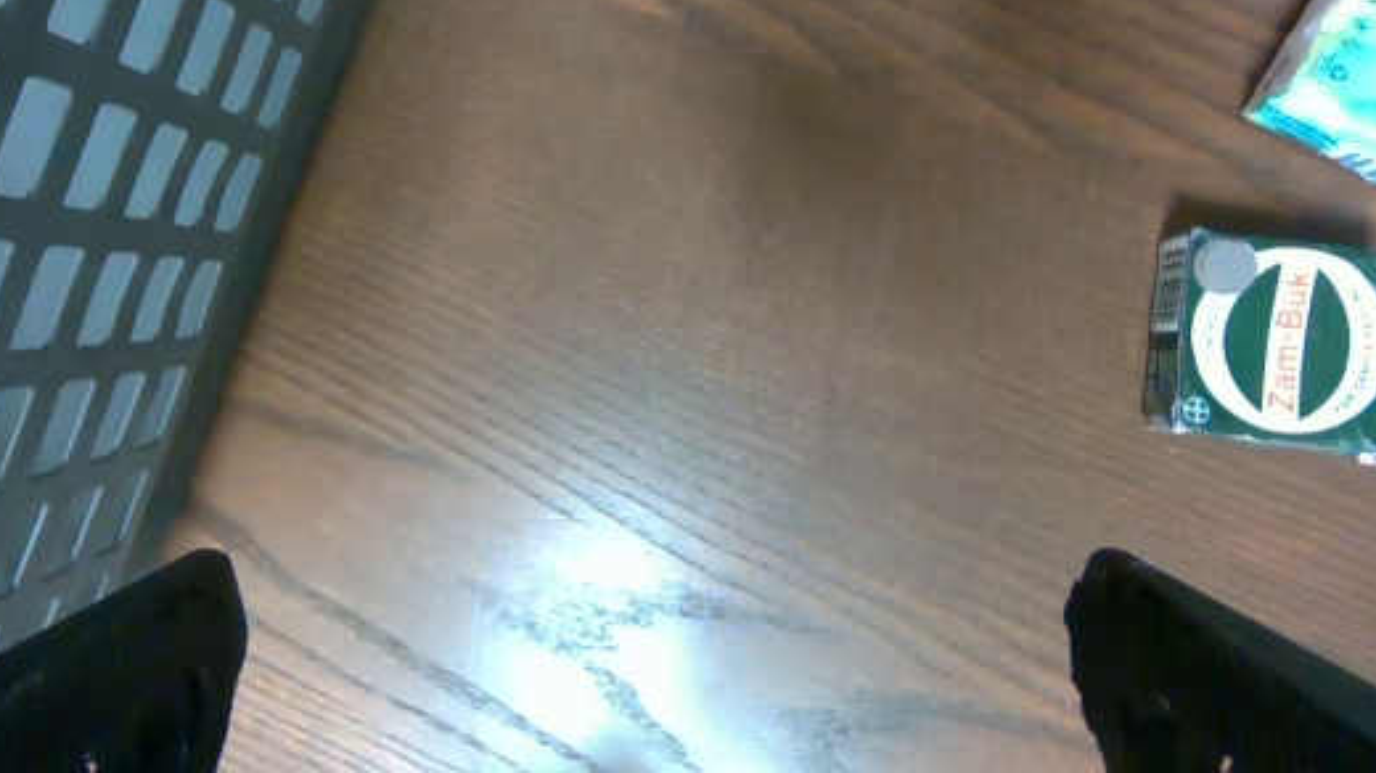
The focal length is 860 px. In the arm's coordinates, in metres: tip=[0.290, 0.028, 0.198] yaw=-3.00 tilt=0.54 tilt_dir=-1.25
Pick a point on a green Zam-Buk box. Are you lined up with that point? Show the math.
Green Zam-Buk box: pixel (1279, 311)
Where the gripper would land: (705, 441)
Offset right in the image ≈ 0.173 m
Offset up in the image ≈ 0.045 m
Image right, in the arm's axes = (cos(yaw), sin(yaw)) = (cos(-3.00), sin(-3.00)) = (-0.990, -0.141)
Image up, in the arm's axes = (-sin(yaw), cos(yaw)) = (0.141, -0.990)
Move = offset right * image right + offset up * image up = 0.173 * (-0.990, -0.141) + 0.045 * (0.141, -0.990) = (-0.165, -0.069) m
Goal = tip + move = (0.290, 0.028) + (-0.165, -0.069) = (0.125, -0.041) m
Length of the move = sqrt((-0.165)^2 + (-0.069)^2) = 0.179 m
Lined up (within 0.02 m)? 0.179 >= 0.02, so no
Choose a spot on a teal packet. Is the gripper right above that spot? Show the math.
Teal packet: pixel (1372, 93)
Where the gripper would land: (705, 441)
Offset right in the image ≈ 0.197 m
Offset up in the image ≈ 0.109 m
Image right, in the arm's axes = (cos(yaw), sin(yaw)) = (cos(-3.00), sin(-3.00)) = (-0.990, -0.141)
Image up, in the arm's axes = (-sin(yaw), cos(yaw)) = (0.141, -0.990)
Move = offset right * image right + offset up * image up = 0.197 * (-0.990, -0.141) + 0.109 * (0.141, -0.990) = (-0.180, -0.136) m
Goal = tip + move = (0.290, 0.028) + (-0.180, -0.136) = (0.110, -0.108) m
Length of the move = sqrt((-0.180)^2 + (-0.136)^2) = 0.226 m
Lined up (within 0.02 m)? 0.226 >= 0.02, so no
